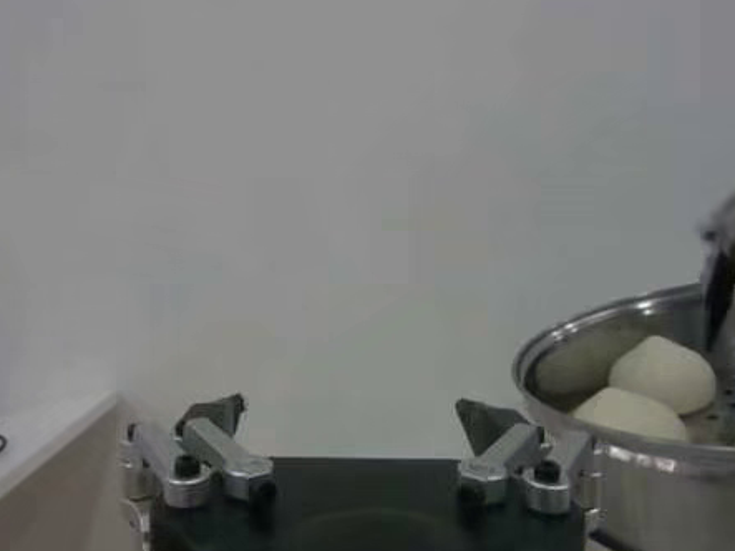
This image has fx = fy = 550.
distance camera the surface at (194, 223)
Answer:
About 687 millimetres
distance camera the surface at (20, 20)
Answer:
About 670 millimetres
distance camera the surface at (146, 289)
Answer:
About 703 millimetres
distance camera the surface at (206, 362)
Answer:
About 710 millimetres
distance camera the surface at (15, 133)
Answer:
About 689 millimetres
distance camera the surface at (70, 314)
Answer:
About 715 millimetres
